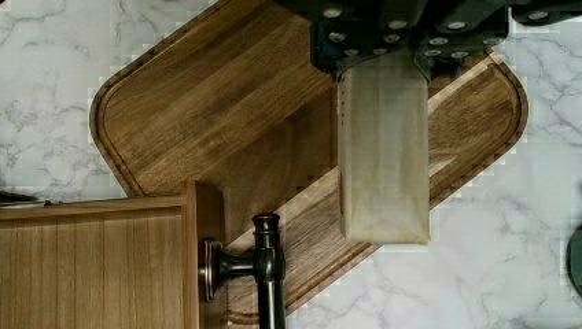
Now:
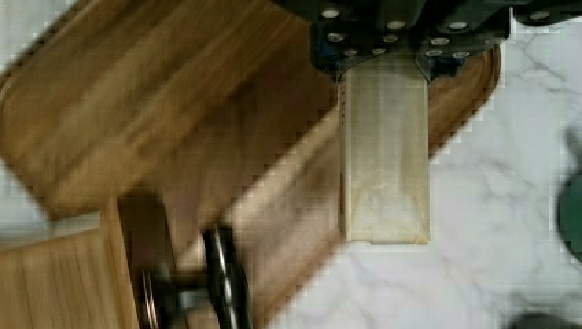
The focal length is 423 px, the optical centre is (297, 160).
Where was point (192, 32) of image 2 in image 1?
[265, 63]
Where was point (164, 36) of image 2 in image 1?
[242, 64]
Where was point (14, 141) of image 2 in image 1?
[113, 133]
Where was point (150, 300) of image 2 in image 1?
[208, 263]
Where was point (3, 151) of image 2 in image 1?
[100, 140]
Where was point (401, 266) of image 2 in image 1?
[418, 280]
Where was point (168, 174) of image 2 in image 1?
[229, 174]
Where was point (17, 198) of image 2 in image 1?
[108, 178]
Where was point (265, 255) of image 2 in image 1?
[300, 252]
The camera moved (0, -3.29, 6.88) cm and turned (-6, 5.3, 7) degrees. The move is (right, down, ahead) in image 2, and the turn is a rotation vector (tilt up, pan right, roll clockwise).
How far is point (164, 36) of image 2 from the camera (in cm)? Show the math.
In image 1: (242, 64)
Lens distortion: small
With the camera's turn undone = (242, 64) rotated by (6, -5.3, -7) degrees = (185, 24)
Shift in x = 185 - 164 = 21 px
Pixels from centre = 185 - 297 = -112 px
Depth = (focal length * move right - pixels from centre * move ahead) / shift = (423 * 0 - (-112) * 6.88) / 21 = (0 - (-770.56)) / 21 = 770.56 / 21 = 36.7 cm
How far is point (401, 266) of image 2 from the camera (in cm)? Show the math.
In image 1: (418, 280)
Lens distortion: small
With the camera's turn undone = (418, 280) rotated by (6, -5.3, -7) degrees = (385, 219)
Shift in y = 219 - 266 = -47 px
Pixels from centre = 219 - 160 = 59 px
Depth = (focal length * move down - pixels from centre * move ahead) / shift = (423 * (-3.29) - 59 * 6.88) / (-47) = (-1391.67 - 405.92) / (-47) = -1797.59 / (-47) = 38.2 cm
